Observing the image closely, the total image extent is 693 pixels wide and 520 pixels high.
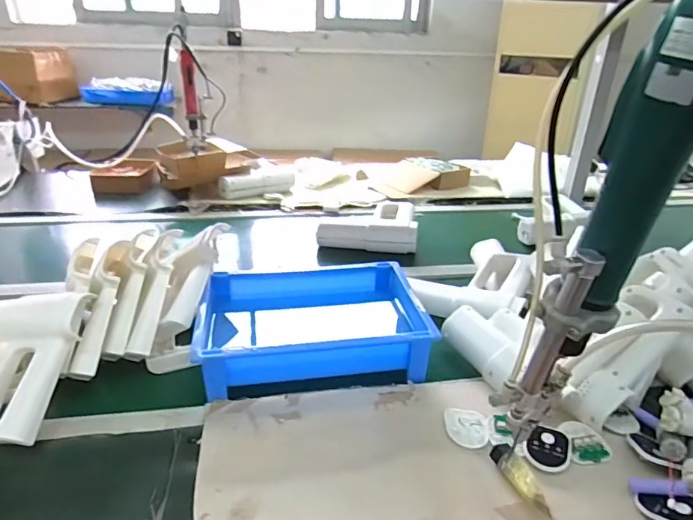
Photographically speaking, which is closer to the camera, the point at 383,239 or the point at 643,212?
the point at 643,212

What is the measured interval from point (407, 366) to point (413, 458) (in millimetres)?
145

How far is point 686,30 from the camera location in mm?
230

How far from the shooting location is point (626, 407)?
61.7cm

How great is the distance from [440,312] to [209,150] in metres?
0.973

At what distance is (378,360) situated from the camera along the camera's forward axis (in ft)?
2.119

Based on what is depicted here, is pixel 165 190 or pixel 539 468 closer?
pixel 539 468

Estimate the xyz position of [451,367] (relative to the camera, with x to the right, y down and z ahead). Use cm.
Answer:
(15.7, 16.1, 73.2)

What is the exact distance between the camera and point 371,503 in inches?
19.04

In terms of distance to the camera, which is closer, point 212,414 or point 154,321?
point 212,414

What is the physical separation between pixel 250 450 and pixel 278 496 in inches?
2.55

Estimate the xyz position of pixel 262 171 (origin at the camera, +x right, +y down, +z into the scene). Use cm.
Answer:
(-24.1, -25.3, 140.5)

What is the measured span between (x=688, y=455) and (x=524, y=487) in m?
0.199

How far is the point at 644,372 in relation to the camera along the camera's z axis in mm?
608

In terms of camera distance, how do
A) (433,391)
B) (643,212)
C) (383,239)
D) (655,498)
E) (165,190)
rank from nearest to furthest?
(643,212)
(655,498)
(433,391)
(383,239)
(165,190)

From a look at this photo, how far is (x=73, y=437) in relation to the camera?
550 millimetres

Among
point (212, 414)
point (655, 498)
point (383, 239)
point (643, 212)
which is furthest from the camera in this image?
point (383, 239)

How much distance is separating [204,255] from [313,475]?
14.20 inches

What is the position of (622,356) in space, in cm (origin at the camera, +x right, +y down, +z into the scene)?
(33.9, 11.8, 60.1)

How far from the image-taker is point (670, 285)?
0.642 metres

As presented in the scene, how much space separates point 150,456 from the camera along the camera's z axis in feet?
1.754

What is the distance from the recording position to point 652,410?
60.7 centimetres

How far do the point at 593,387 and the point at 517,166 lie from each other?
105.7 cm
